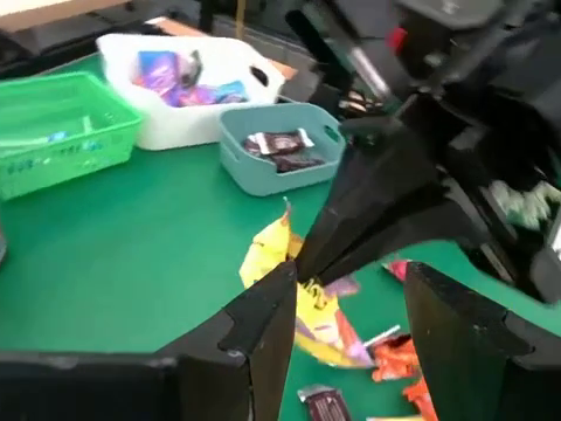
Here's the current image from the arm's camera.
Is the spot at pixel [436, 338] in excess of 200 mm from the lens?
A. No B. Yes
Answer: A
distance from the spot at pixel [285, 179] to the spot at pixel [264, 333]?
A. 359 mm B. 183 mm C. 93 mm D. 48 mm
Answer: A
The spot at pixel [298, 83]: how much farther than the spot at pixel [337, 139]?
A. 132 mm B. 80 mm
Answer: A
Which one is closer up, the spot at pixel [264, 333] or the spot at pixel [394, 276]?
A. the spot at pixel [264, 333] B. the spot at pixel [394, 276]
Answer: A
Please report the distance between the lens and the spot at pixel [285, 179].
A. 232 mm B. 128 mm C. 420 mm
Answer: C
How far does the camera sit from the spot at pixel [367, 139]?
A. 236 mm B. 344 mm C. 162 mm D. 112 mm
Answer: C
